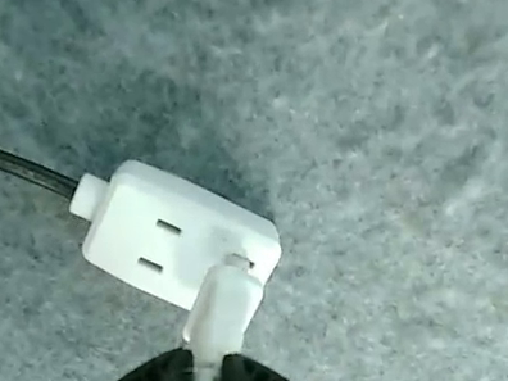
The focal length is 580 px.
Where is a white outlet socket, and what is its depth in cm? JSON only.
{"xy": [176, 236], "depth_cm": 14.9}
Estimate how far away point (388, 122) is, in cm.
15.1
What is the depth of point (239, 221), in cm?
14.8
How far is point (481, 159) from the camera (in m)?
0.155
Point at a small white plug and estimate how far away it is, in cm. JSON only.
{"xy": [223, 308], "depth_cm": 13.0}
